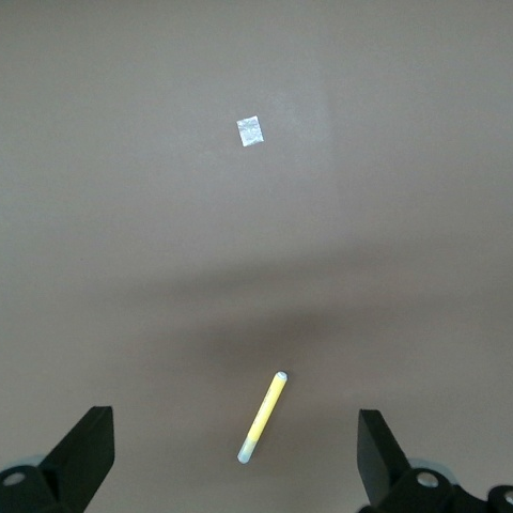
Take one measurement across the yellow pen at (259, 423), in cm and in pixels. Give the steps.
Real size: about 13.4 cm
Endpoints: (241, 463), (283, 372)
Size in the image = sqrt((283 - 241)^2 + (463 - 372)^2) = 100 px
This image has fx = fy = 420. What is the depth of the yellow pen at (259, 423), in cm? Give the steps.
Depth = focal length * real size / size in the image = 420 * 13.4 / 100 = 56.3 cm
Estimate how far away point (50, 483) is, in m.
0.112
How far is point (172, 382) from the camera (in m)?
0.525
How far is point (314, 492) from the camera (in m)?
0.554
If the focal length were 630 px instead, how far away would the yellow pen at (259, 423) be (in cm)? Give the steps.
Depth = focal length * real size / size in the image = 630 * 13.4 / 100 = 84.4 cm
